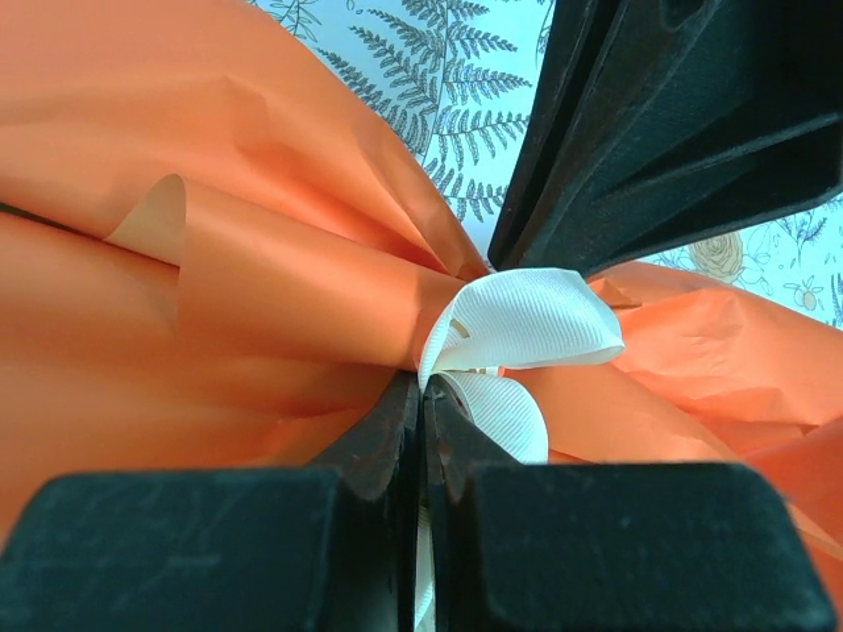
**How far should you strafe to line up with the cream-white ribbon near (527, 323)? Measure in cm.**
2.4 cm right

